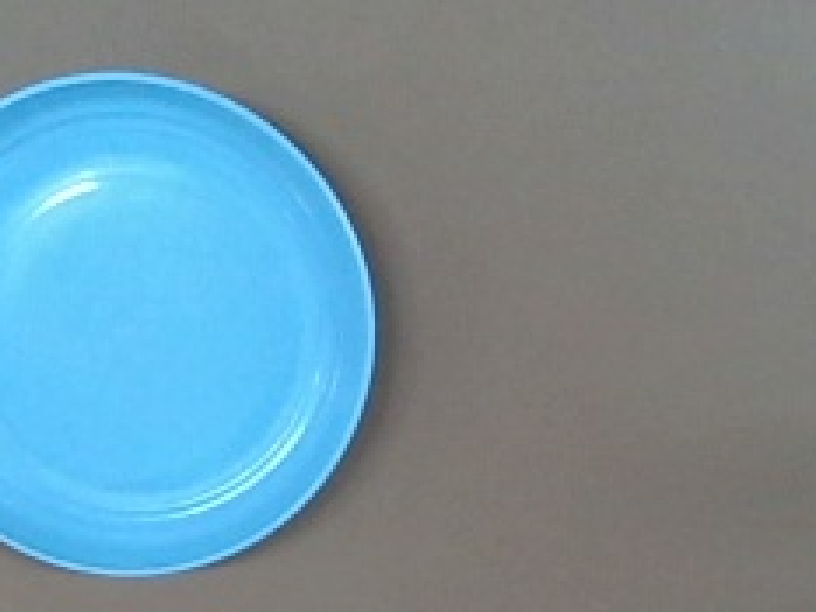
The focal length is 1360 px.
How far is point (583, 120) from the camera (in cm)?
53.7
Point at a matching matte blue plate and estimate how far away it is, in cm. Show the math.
Position in the image: (124, 323)
Endpoints: (122, 75), (122, 575)
Span in the image = 575 - 75 = 500 px
Actual span ≈ 20.0 cm
Depth = focal length * actual span / span in the image = 1360 * 20.0 / 500 = 54.4 cm
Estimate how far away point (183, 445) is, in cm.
56.3
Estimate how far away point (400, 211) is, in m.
0.547
